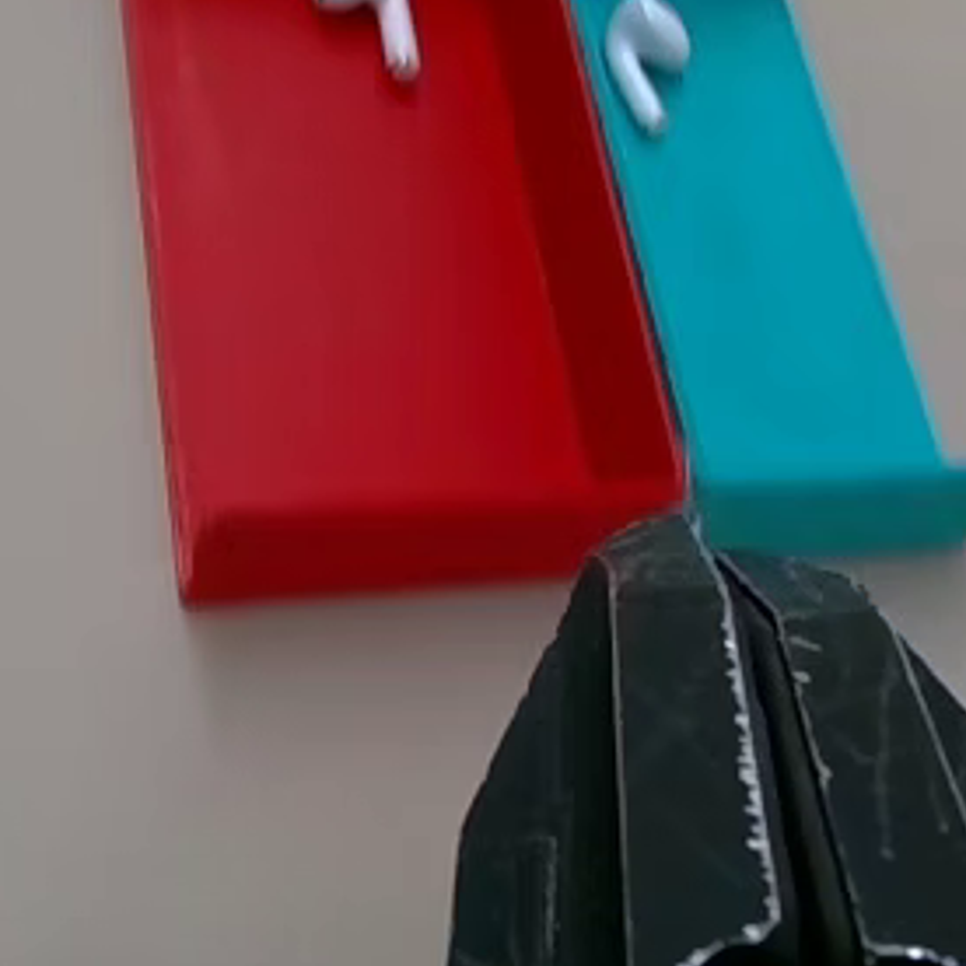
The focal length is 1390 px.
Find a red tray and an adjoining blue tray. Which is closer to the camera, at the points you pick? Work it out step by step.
Red tray: pixel (411, 386), depth ≈ 24.0 cm
Adjoining blue tray: pixel (778, 386), depth ≈ 26.9 cm
Compare the depths: 24.0 < 26.9
Closer: red tray
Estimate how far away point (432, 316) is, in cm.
24.8
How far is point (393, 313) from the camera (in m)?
0.246
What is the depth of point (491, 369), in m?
0.247
